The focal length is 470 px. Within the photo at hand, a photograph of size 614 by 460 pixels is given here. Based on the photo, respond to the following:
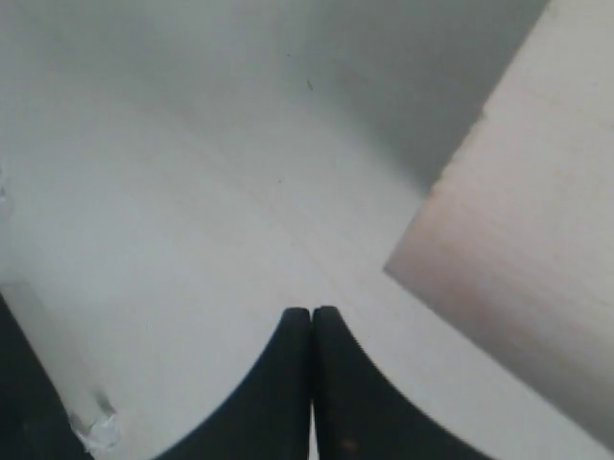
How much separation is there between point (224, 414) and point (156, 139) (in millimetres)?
207

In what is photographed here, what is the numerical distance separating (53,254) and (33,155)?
0.069 m

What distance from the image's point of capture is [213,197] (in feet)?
0.769

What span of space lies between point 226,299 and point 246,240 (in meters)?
0.032

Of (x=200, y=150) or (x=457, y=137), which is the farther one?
(x=200, y=150)

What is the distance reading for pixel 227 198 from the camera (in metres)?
0.229

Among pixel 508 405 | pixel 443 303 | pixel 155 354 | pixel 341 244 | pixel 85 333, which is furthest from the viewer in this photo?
pixel 85 333

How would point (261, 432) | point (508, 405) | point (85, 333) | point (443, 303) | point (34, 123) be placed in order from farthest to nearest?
point (34, 123) → point (85, 333) → point (508, 405) → point (443, 303) → point (261, 432)

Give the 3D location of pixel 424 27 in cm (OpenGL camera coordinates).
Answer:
(4.4, 6.8, -17.6)

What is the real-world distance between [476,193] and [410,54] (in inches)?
4.28

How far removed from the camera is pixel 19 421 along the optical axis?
28.9 cm

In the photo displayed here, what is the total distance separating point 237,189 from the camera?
0.226 meters

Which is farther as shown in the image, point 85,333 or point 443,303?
point 85,333

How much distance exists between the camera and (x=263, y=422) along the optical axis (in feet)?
0.229

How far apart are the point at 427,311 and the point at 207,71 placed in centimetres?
15.3

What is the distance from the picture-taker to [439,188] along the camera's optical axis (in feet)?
0.295

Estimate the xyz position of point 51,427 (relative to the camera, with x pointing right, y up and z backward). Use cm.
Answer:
(-15.6, -13.3, -29.3)

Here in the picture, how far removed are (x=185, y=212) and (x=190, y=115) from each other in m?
0.050

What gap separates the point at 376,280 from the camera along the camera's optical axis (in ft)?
0.617

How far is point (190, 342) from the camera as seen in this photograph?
0.804 ft

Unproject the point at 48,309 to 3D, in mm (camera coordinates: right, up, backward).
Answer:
(-169, -64, -315)

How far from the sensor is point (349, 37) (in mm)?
193

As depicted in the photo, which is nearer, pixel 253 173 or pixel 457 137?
pixel 457 137
